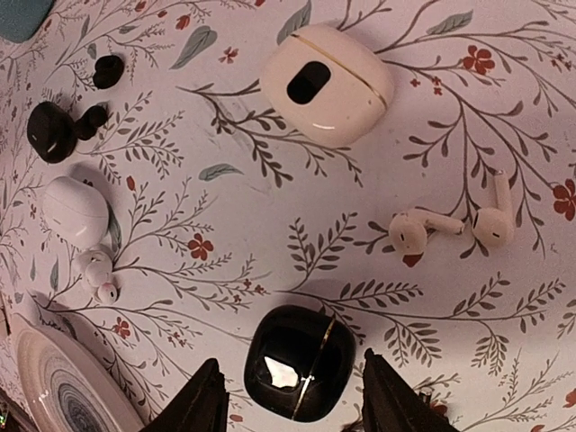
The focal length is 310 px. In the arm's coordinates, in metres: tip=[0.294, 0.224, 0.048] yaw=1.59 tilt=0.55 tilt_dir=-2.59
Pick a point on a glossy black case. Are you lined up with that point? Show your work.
Glossy black case: pixel (306, 347)
Spot straight below the gripper: (307, 350)
Error right in the image ≈ 0.000 m
Error up in the image ≈ 0.000 m
Image right, in the arm's axes = (cos(yaw), sin(yaw)) = (cos(1.59), sin(1.59)) = (-0.019, 1.000)
Image up, in the arm's axes = (-sin(yaw), cos(yaw)) = (-1.000, -0.019)
Move = error right * image right + error up * image up = 0.000 * (-0.019, 1.000) + 0.000 * (-1.000, -0.019) = (0.000, 0.000) m
New position = tip + move = (0.294, 0.224) + (0.000, 0.000) = (0.294, 0.224) m
Distance to move = sqrt(0.000^2 + 0.000^2) = 0.000 m
Lined up (within 0.02 m)? 0.000 < 0.02, so yes
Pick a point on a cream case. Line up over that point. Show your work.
Cream case: pixel (326, 83)
Spot straight below the gripper: (307, 350)
Error right in the image ≈ 0.011 m
Error up in the image ≈ 0.101 m
Image right, in the arm's axes = (cos(yaw), sin(yaw)) = (cos(1.59), sin(1.59)) = (-0.019, 1.000)
Image up, in the arm's axes = (-sin(yaw), cos(yaw)) = (-1.000, -0.019)
Move = error right * image right + error up * image up = 0.011 * (-0.019, 1.000) + 0.101 * (-1.000, -0.019) = (-0.101, 0.009) m
New position = tip + move = (0.294, 0.224) + (-0.101, 0.009) = (0.193, 0.233) m
Distance to move = sqrt((-0.101)^2 + 0.009^2) = 0.101 m
Lined up before the move (within 0.02 m)? 0.101 >= 0.02, so no
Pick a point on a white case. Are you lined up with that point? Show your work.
White case: pixel (75, 209)
Spot straight below the gripper: (307, 350)
Error right in the image ≈ -0.139 m
Error up in the image ≈ 0.060 m
Image right, in the arm's axes = (cos(yaw), sin(yaw)) = (cos(1.59), sin(1.59)) = (-0.019, 1.000)
Image up, in the arm's axes = (-sin(yaw), cos(yaw)) = (-1.000, -0.019)
Move = error right * image right + error up * image up = -0.139 * (-0.019, 1.000) + 0.060 * (-1.000, -0.019) = (-0.057, -0.140) m
New position = tip + move = (0.294, 0.224) + (-0.057, -0.140) = (0.237, 0.084) m
Distance to move = sqrt((-0.057)^2 + (-0.140)^2) = 0.151 m
Lined up (within 0.02 m)? 0.151 >= 0.02, so no
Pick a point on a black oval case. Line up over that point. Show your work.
Black oval case: pixel (49, 130)
Spot straight below the gripper: (307, 350)
Error right in the image ≈ -0.182 m
Error up in the image ≈ 0.118 m
Image right, in the arm's axes = (cos(yaw), sin(yaw)) = (cos(1.59), sin(1.59)) = (-0.019, 1.000)
Image up, in the arm's axes = (-sin(yaw), cos(yaw)) = (-1.000, -0.019)
Move = error right * image right + error up * image up = -0.182 * (-0.019, 1.000) + 0.118 * (-1.000, -0.019) = (-0.115, -0.184) m
New position = tip + move = (0.294, 0.224) + (-0.115, -0.184) = (0.179, 0.040) m
Distance to move = sqrt((-0.115)^2 + (-0.184)^2) = 0.217 m
Lined up before the move (within 0.02 m)? 0.217 >= 0.02, so no
